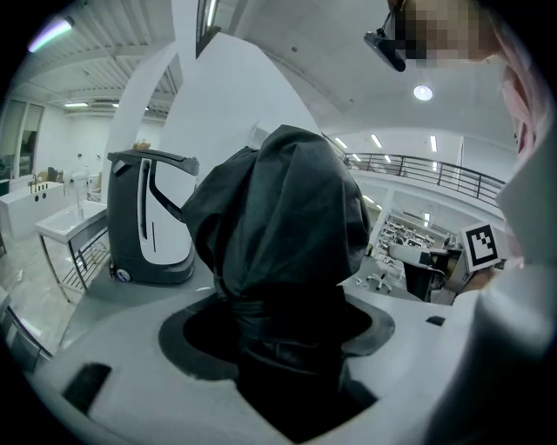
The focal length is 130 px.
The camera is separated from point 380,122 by 395.3 centimeters.
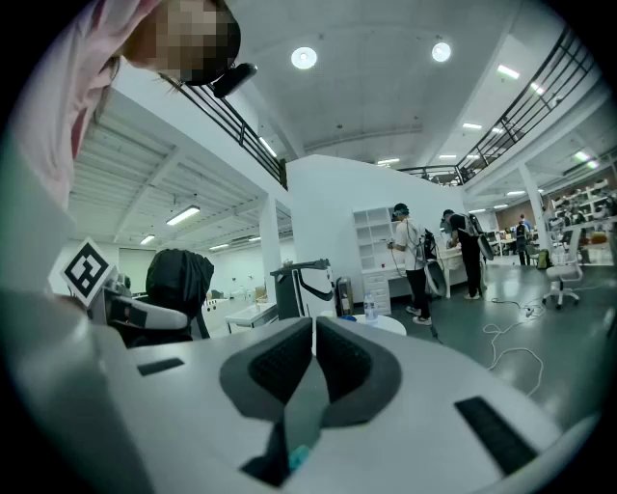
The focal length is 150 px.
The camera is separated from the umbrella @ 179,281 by 15.4 centimeters.
